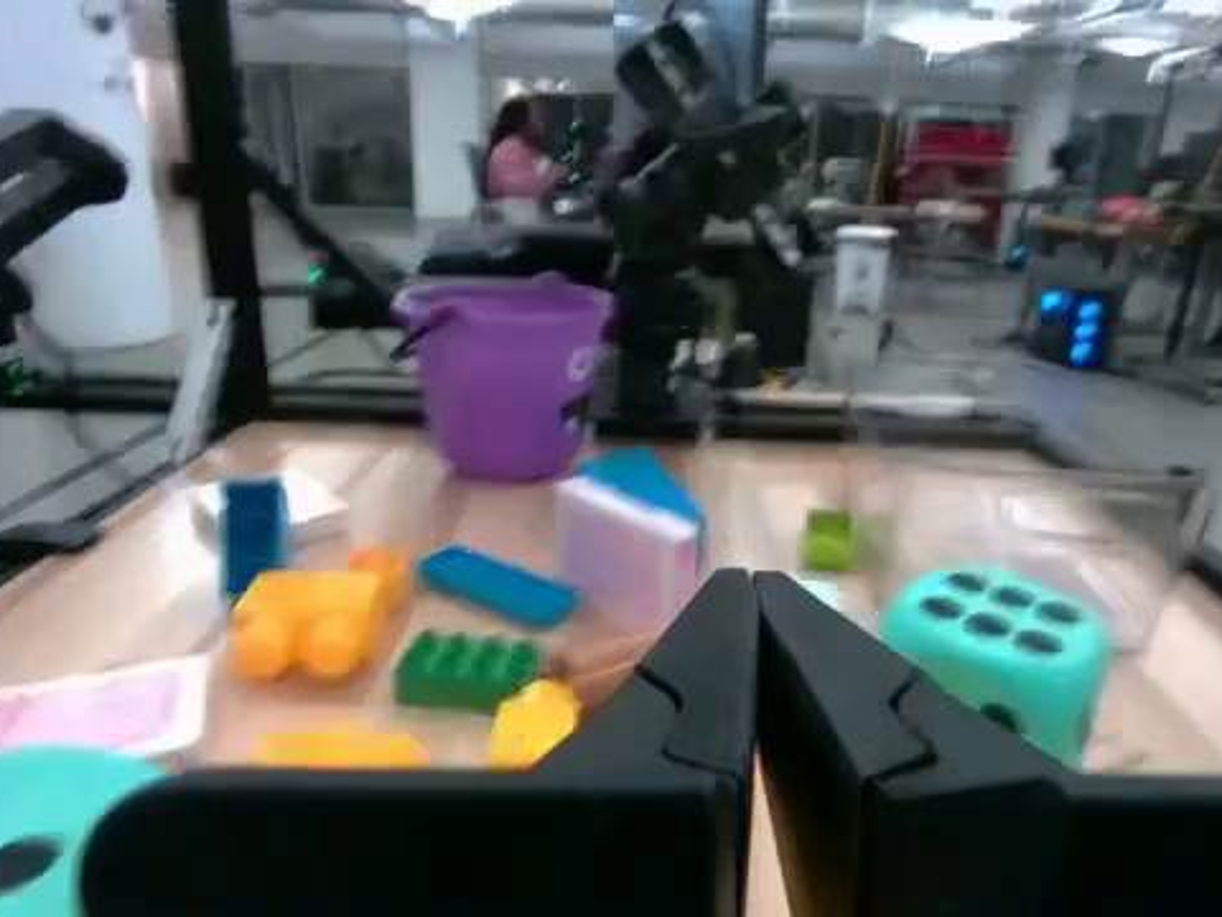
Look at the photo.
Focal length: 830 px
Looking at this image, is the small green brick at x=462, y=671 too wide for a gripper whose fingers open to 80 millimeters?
no

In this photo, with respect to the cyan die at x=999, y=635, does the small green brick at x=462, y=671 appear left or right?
left

